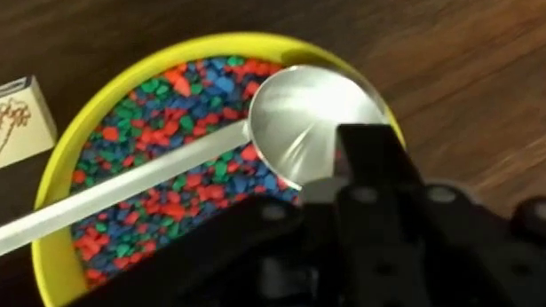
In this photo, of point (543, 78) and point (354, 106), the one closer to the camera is point (354, 106).
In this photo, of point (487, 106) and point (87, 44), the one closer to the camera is point (87, 44).
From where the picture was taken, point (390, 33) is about 36.3cm away.
